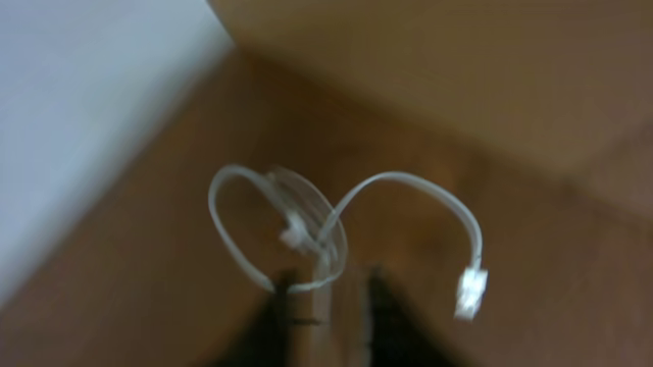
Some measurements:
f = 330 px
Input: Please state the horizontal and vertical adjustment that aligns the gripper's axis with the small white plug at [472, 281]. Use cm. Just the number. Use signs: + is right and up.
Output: 12.5, -12.1
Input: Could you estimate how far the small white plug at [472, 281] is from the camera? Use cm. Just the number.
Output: 27.9
